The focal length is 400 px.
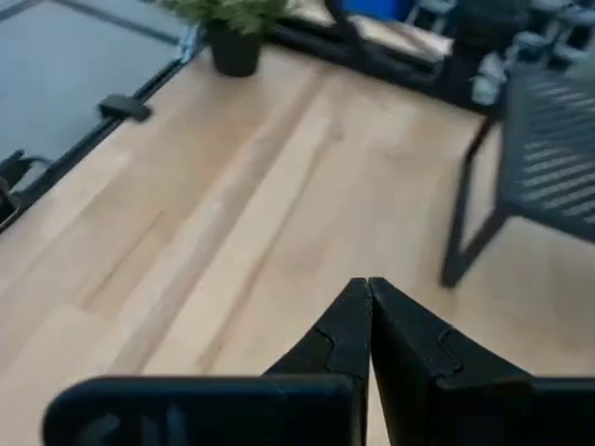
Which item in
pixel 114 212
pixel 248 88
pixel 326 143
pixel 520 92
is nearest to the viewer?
pixel 520 92

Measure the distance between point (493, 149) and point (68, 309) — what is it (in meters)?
0.522

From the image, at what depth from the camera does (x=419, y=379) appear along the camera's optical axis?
0.199 ft

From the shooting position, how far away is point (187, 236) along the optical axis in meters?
0.400

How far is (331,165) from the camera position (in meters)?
0.477

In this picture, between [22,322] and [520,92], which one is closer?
[22,322]

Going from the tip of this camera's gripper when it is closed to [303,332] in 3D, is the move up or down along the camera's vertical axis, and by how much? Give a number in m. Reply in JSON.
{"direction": "down", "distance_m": 0.077}

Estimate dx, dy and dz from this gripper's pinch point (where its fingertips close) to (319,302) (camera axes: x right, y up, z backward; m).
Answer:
(0.002, -0.055, -0.261)

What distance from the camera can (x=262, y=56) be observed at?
0.602 metres

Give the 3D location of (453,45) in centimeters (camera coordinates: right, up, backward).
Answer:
(21.1, 24.1, -52.7)

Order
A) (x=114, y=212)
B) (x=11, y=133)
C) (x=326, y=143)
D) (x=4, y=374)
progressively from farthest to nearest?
(x=11, y=133) → (x=326, y=143) → (x=114, y=212) → (x=4, y=374)

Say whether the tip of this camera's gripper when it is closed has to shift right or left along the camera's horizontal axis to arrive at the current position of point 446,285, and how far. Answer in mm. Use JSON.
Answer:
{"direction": "right", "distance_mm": 132}

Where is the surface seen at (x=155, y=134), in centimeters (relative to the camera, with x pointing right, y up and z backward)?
(-16.5, 10.4, -48.1)

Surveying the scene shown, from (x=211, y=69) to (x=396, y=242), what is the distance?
35.6 cm

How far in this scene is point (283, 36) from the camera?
61.1 cm

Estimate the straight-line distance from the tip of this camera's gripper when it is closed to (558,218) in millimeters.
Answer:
241

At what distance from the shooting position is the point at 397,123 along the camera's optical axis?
0.538m

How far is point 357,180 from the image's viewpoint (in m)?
0.467

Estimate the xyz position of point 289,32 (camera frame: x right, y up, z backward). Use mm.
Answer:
(-11, 290, -612)

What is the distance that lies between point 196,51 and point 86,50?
174.9 centimetres

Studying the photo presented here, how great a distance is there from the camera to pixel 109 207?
0.412 meters

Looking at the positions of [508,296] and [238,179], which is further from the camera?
[238,179]

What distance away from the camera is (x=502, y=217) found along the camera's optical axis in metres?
0.295

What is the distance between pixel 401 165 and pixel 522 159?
18.9 centimetres

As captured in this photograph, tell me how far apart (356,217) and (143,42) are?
2047 mm

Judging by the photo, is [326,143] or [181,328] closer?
[181,328]

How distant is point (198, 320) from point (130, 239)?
108mm
